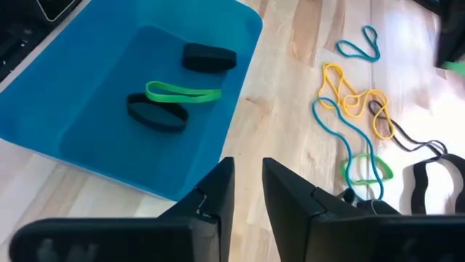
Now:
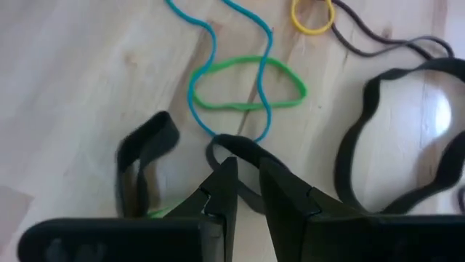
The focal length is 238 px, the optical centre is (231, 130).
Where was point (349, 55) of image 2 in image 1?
[402, 151]
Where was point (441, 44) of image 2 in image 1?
[439, 143]
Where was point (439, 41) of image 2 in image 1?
[439, 142]
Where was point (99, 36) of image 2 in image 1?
[292, 142]
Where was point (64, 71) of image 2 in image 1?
[282, 163]
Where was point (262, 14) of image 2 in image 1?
[360, 128]
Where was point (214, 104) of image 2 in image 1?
[353, 181]
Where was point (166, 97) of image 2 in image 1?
[331, 178]
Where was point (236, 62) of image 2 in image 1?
[356, 156]
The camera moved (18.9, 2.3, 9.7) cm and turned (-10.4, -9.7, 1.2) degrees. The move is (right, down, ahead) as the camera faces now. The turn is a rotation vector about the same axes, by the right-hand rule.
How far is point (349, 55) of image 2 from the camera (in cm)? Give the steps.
Same point in image 1: (402, 151)
Lens distortion: small
With the camera's turn undone = (402, 151) rotated by (10.4, 9.7, -1.2) degrees = (473, 103)
Disparity in x = 473 − 349 = 124 px
Pixels from centre = 473 − 231 = 242 px
Depth = (focal length × move right − pixels from centre × move ahead) / disparity = (238 × 18.9 − 242 × 9.7) / 124 = (4498.2 − 2347.4) / 124 = 2150.8 / 124 = 17.3 cm
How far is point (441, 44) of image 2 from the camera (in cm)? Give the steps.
Same point in image 1: (439, 143)
Lens distortion: small
With the camera's turn undone = (439, 143) rotated by (10.4, 9.7, -1.2) degrees = (526, 92)
Disparity in x = 526 − 441 = 85 px
Pixels from centre = 526 − 231 = 295 px
Depth = (focal length × move right − pixels from centre × move ahead) / disparity = (238 × 18.9 − 295 × 9.7) / 85 = (4498.2 − 2861.5) / 85 = 1636.7 / 85 = 19.3 cm
